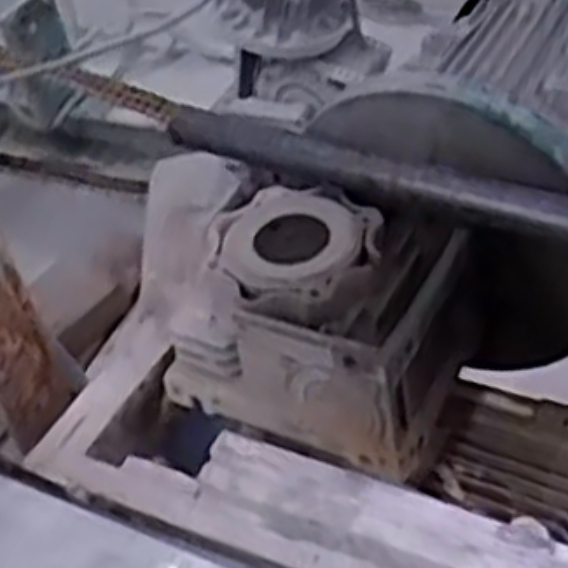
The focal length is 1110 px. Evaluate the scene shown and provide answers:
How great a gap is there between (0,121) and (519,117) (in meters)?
1.63

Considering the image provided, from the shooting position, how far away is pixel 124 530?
53.0 cm

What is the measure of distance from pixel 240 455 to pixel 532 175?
21.4 centimetres

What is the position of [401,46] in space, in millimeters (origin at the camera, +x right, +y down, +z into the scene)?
(262, -531, 2436)

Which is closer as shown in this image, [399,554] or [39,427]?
[399,554]

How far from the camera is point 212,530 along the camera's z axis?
59.8cm

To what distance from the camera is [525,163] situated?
1.789 ft

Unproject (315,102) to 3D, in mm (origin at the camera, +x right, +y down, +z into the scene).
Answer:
(45, -260, 1566)

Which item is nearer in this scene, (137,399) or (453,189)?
(453,189)

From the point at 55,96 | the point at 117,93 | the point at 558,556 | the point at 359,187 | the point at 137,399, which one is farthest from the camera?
the point at 55,96

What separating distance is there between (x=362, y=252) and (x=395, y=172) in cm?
4.6

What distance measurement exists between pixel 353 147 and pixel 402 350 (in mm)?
131

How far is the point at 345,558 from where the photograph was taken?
56.5cm

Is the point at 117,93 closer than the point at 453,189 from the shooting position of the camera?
No

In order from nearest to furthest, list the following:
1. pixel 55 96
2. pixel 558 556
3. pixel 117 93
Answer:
1. pixel 558 556
2. pixel 117 93
3. pixel 55 96

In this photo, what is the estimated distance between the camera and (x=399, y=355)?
0.51 meters

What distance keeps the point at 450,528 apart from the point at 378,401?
0.259 ft

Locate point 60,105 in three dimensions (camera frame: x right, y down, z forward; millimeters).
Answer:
(-382, -303, 1868)

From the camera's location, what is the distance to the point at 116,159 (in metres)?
2.03

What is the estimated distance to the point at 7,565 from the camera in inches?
21.00

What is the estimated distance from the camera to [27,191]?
168.5cm

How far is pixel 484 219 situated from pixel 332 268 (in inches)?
3.12

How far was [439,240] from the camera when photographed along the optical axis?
0.56 metres
